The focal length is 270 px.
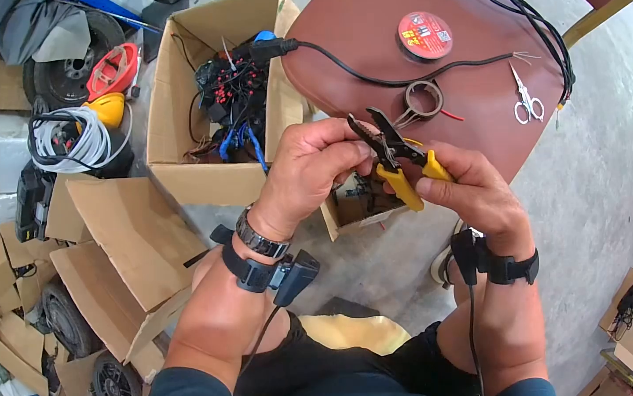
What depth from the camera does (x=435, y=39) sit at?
0.277 m

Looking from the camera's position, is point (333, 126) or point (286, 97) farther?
point (286, 97)

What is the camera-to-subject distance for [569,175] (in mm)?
650

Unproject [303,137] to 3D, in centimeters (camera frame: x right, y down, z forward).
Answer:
(-1.2, -5.2, 22.9)

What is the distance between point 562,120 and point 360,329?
0.982 m

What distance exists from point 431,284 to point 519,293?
59.9cm

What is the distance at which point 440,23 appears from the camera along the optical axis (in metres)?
0.273

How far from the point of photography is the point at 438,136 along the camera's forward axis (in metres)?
0.305

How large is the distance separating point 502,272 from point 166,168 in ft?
2.107

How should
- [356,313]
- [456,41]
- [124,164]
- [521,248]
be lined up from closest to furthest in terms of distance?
1. [521,248]
2. [456,41]
3. [356,313]
4. [124,164]

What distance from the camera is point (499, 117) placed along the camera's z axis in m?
0.287

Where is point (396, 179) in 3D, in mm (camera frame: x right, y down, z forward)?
(81, -20, 266)

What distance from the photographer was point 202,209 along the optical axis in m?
0.841

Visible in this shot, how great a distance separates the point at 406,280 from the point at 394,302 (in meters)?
0.083

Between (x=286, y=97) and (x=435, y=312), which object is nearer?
(x=286, y=97)

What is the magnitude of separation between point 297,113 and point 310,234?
0.377 metres

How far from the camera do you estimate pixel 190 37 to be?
2.000ft

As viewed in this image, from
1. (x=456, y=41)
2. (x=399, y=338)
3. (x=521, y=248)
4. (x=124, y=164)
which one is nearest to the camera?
(x=521, y=248)

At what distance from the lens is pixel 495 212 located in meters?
0.208

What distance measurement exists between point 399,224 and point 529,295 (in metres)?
0.557

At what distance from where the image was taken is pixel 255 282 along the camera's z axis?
0.870ft

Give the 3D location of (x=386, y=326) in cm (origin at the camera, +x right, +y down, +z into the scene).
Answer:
(15.7, 29.5, 55.7)
